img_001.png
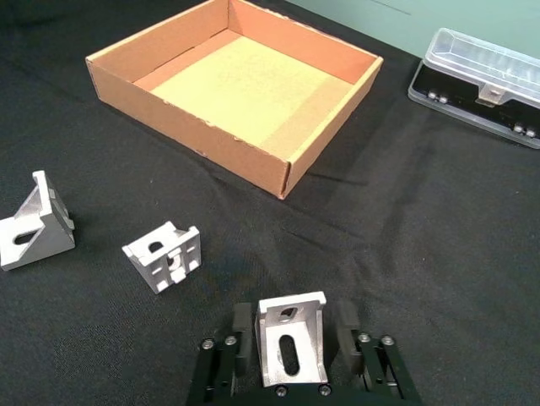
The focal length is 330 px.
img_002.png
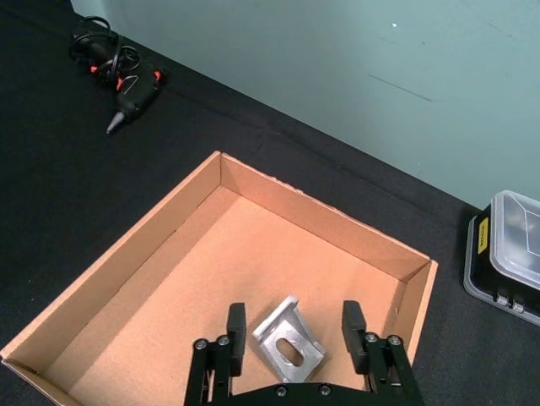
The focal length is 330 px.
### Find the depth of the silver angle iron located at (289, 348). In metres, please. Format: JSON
{"answer_m": 0.229}

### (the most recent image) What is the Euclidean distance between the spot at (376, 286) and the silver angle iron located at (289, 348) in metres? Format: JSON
{"answer_m": 0.092}

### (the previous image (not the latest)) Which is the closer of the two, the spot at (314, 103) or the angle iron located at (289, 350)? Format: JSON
{"answer": "angle iron located at (289, 350)"}

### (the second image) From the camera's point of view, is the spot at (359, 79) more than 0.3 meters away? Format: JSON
{"answer": true}

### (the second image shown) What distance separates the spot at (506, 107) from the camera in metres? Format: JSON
{"answer_m": 0.506}

